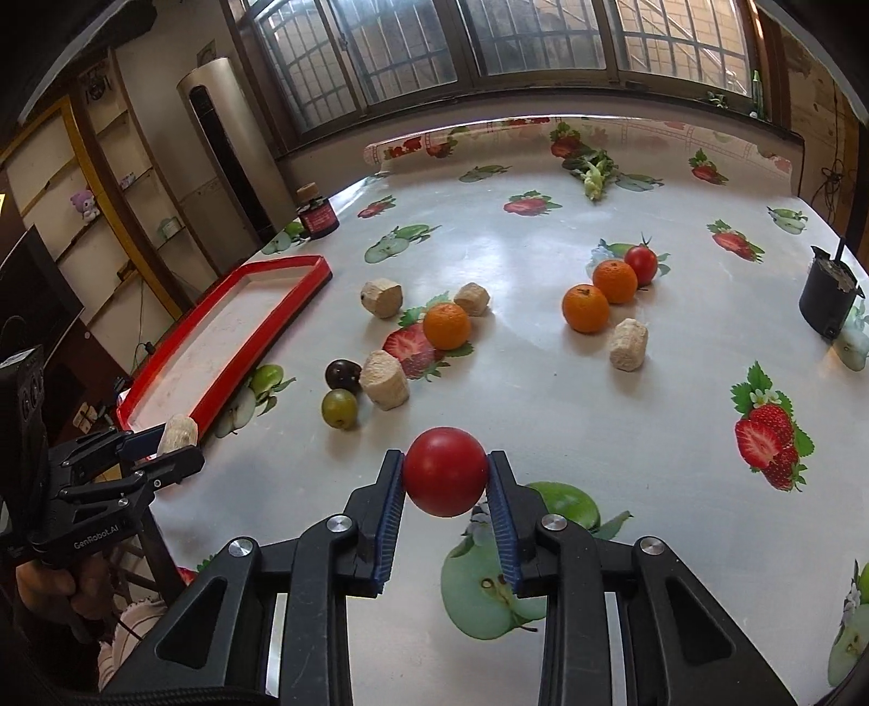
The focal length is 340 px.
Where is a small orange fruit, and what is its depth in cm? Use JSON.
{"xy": [584, 304], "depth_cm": 20.9}
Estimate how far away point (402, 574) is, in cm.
15.1
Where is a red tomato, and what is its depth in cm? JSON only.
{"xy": [445, 474], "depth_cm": 10.1}
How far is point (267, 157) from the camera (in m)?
1.525
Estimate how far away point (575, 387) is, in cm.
19.9
